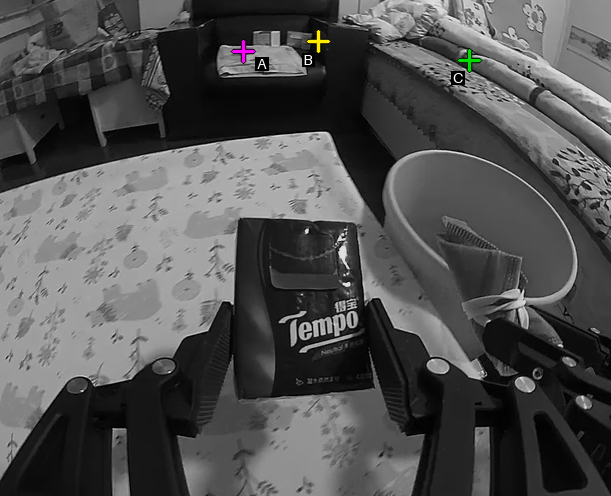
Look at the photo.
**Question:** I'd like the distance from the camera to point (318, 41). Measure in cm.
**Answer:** 123.5 cm

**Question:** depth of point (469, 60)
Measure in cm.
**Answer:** 86.7 cm

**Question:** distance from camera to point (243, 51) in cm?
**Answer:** 119.3 cm

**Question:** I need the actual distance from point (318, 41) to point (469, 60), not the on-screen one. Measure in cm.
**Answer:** 72.7 cm

